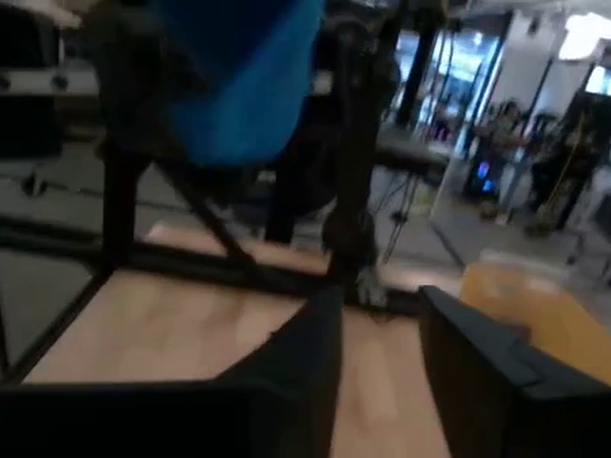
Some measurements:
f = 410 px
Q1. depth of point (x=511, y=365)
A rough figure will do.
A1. 6 cm, roughly.

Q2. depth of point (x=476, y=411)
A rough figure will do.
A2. 7 cm, roughly.

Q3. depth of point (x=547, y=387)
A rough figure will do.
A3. 5 cm, roughly.

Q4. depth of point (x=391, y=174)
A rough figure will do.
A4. 104 cm, roughly.

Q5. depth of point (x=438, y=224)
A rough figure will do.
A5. 367 cm, roughly.

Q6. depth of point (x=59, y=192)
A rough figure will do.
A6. 258 cm, roughly.

